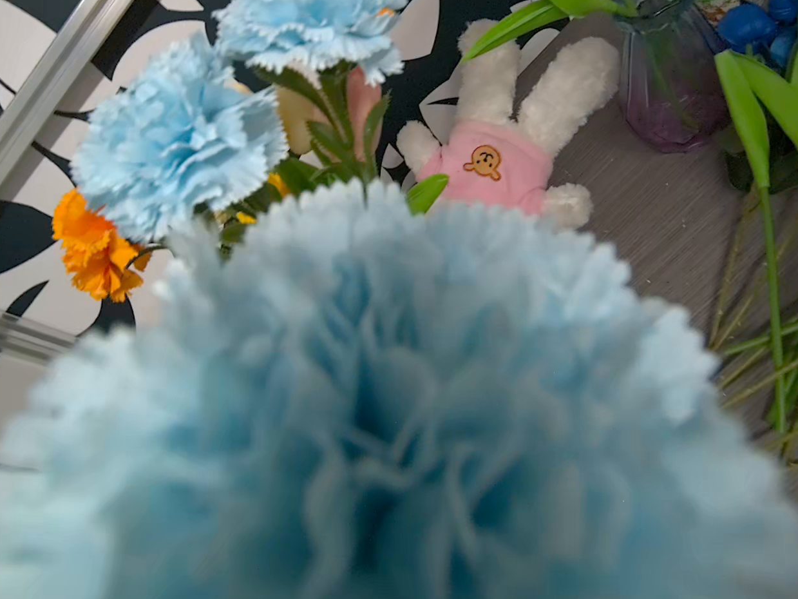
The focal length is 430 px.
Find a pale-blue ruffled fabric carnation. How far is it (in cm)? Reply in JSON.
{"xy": [186, 142], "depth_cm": 13.3}
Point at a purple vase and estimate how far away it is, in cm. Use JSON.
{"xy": [671, 97], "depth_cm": 36.1}
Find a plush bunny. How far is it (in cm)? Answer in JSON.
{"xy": [495, 156], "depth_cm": 44.1}
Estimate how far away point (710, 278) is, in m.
0.346
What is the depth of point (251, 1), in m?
0.146
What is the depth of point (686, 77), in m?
0.347
